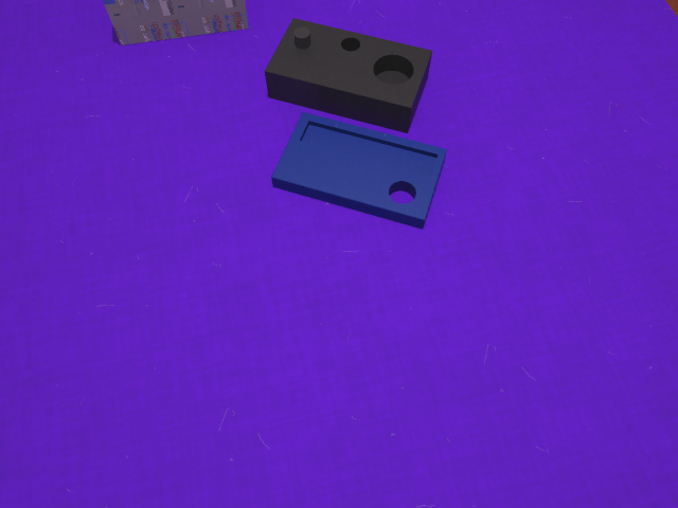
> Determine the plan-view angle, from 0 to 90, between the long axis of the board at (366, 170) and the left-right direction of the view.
19°.
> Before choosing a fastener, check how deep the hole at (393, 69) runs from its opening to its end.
0.02 m.
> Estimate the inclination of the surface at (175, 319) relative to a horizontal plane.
0°.
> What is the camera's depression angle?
62°.
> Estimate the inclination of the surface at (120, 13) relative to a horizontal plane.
90°.
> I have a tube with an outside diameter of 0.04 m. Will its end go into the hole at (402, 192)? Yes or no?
No.
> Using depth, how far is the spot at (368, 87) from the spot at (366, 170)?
0.07 m.
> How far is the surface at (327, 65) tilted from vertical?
90°.
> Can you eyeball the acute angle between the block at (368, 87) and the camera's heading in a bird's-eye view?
71°.
